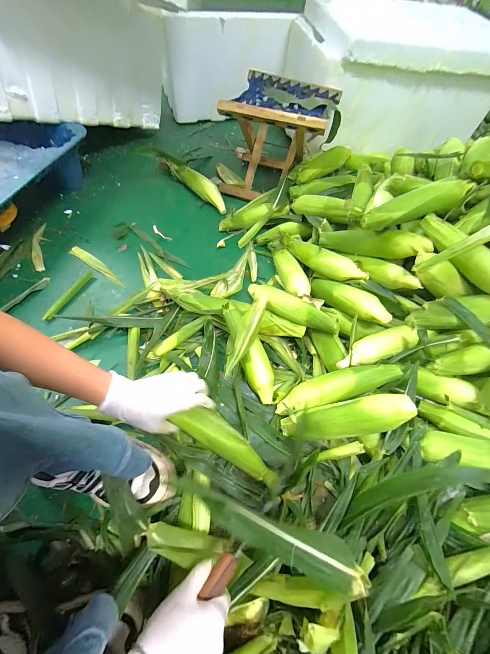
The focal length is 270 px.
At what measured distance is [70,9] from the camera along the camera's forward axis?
0.718 m

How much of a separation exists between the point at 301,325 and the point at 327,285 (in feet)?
0.408

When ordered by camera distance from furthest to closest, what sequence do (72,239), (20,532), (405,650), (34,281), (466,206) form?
(72,239) > (34,281) > (466,206) > (20,532) > (405,650)

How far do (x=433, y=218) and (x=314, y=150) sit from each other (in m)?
0.571

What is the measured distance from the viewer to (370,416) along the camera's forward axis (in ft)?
1.461

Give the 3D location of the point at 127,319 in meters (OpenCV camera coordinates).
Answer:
(-0.254, -0.016, 0.583)

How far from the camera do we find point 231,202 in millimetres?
876

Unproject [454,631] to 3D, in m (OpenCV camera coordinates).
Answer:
(0.253, 0.367, 0.324)

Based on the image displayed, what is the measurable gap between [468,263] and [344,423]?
1.239 ft

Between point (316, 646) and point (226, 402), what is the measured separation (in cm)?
31.4

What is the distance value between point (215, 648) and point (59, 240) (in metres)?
0.868

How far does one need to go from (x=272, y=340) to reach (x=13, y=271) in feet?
2.199

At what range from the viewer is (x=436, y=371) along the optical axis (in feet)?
1.631

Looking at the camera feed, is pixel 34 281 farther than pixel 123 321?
Yes

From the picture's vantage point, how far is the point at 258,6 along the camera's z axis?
0.913m

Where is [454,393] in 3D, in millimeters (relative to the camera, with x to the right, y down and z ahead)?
(373, 118, 479)

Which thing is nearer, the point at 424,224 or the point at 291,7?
the point at 424,224

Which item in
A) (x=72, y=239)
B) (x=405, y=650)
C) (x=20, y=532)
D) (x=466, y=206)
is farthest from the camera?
(x=72, y=239)

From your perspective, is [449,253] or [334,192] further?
[334,192]

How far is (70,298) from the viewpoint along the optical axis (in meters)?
0.631

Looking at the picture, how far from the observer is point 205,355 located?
0.564 meters

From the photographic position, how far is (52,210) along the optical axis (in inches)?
30.79

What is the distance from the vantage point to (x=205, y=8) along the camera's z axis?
0.921 meters
